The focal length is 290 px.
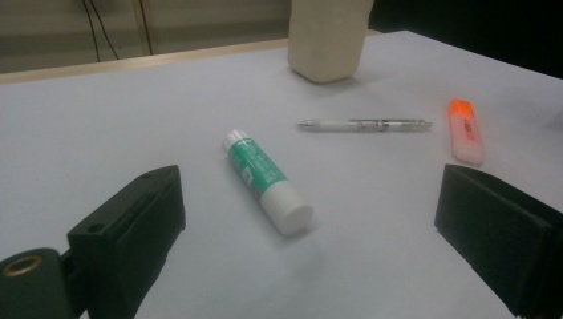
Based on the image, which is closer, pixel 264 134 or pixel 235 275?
pixel 235 275

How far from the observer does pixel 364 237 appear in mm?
195

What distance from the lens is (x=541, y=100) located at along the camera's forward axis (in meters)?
0.40

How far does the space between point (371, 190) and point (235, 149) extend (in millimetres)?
112

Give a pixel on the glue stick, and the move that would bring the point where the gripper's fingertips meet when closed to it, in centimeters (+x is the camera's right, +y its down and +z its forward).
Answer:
(267,181), offset (-1.9, 0.7, 8.2)

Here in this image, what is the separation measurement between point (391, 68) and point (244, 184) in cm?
34.3

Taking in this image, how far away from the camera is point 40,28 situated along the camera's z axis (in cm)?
109.7

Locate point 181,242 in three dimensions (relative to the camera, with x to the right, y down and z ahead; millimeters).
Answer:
(-63, 52, 180)

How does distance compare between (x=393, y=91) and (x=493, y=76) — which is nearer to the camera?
(x=393, y=91)

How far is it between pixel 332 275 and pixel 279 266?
0.105ft

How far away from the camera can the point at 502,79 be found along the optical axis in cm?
45.6

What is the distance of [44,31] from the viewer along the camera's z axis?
110.7 centimetres

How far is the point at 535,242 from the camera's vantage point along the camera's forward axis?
0.197ft

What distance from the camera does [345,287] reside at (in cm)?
16.5

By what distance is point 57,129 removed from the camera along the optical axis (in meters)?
0.26

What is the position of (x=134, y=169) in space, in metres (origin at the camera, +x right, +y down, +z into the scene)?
(-0.117, 0.008, 0.229)

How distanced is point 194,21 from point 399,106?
1.41 meters
